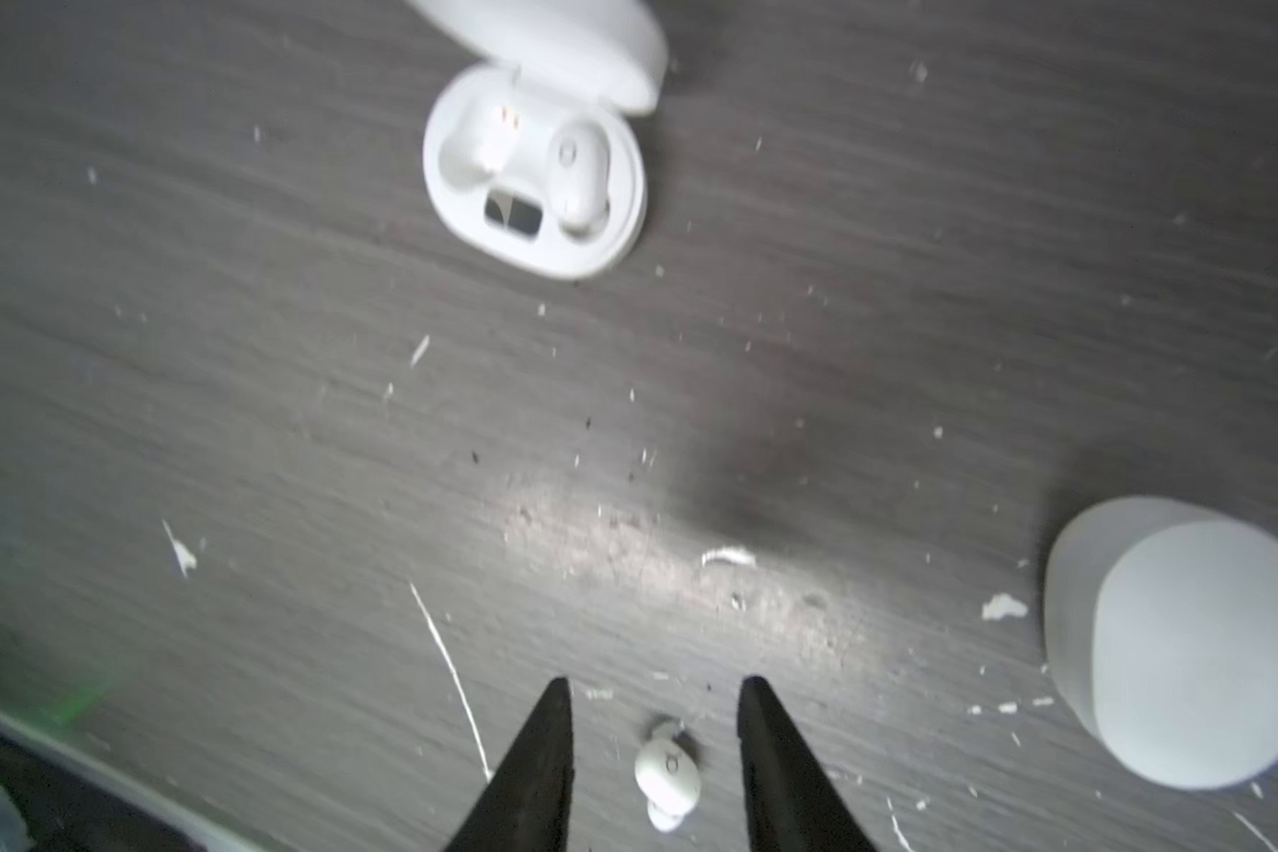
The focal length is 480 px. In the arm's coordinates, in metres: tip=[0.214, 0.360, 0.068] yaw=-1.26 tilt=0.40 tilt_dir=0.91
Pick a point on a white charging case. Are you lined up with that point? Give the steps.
White charging case: pixel (1175, 590)
Going straight down, the gripper lands at: (695, 576)
Error right in the image ≈ 0.106 m
Error up in the image ≈ 0.016 m (measured in the arm's xy plane; from this camera angle, the point appears below the landing spot)
Image right, in the arm's axes = (cos(yaw), sin(yaw)) = (cos(-1.26), sin(-1.26)) = (0.306, -0.952)
Image up, in the arm's axes = (-sin(yaw), cos(yaw)) = (0.952, 0.306)
Move = error right × image right + error up × image up = 0.106 × (0.306, -0.952) + 0.016 × (0.952, 0.306) = (0.048, -0.096) m
Goal = tip + move = (0.214, 0.360) + (0.048, -0.096) = (0.262, 0.264) m
Length of the move = √(0.048² + (-0.096)²) = 0.107 m
Lined up (within 0.02 m)? 0.107 ≥ 0.02, so no
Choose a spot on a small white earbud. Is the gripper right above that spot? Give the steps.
Small white earbud: pixel (577, 159)
Going straight down, the gripper lands at: (695, 576)
Error right in the image ≈ -0.024 m
Error up in the image ≈ 0.105 m
Image right, in the arm's axes = (cos(yaw), sin(yaw)) = (cos(-1.26), sin(-1.26)) = (0.306, -0.952)
Image up, in the arm's axes = (-sin(yaw), cos(yaw)) = (0.952, 0.306)
Move = error right × image right + error up × image up = -0.024 × (0.306, -0.952) + 0.105 × (0.952, 0.306) = (0.093, 0.055) m
Goal = tip + move = (0.214, 0.360) + (0.093, 0.055) = (0.307, 0.415) m
Length of the move = √(0.093² + 0.055²) = 0.108 m
Lined up (within 0.02 m)? 0.108 ≥ 0.02, so no
